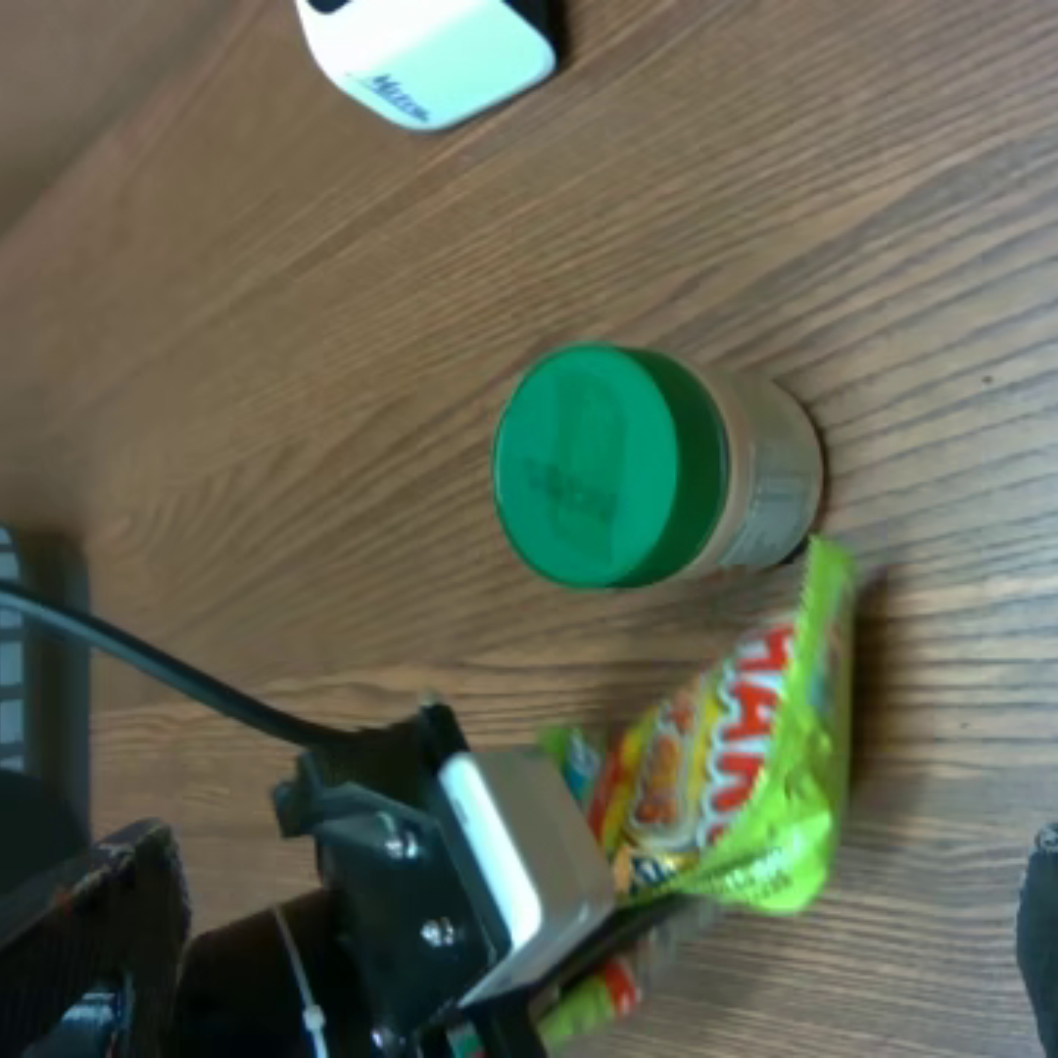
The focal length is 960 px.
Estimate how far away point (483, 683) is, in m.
0.40
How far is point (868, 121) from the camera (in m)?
0.29
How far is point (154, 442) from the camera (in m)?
0.58
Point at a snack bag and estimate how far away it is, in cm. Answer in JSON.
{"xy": [712, 789], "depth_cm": 26.3}
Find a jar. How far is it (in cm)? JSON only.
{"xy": [653, 445], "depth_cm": 23.9}
